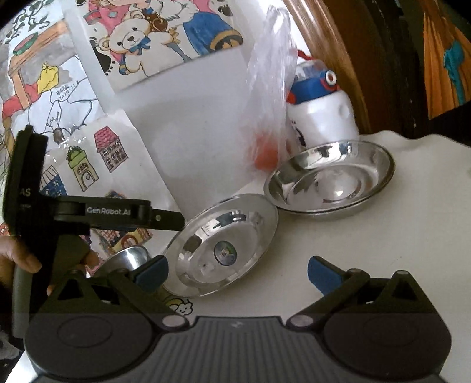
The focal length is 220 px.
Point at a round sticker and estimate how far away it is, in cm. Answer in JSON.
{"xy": [224, 248], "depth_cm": 25.4}
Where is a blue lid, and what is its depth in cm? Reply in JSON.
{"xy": [313, 89], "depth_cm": 27.5}
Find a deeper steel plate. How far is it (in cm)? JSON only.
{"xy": [329, 179], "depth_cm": 26.1}
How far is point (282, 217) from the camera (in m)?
0.265
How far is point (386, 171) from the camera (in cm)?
19.7
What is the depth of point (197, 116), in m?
0.326
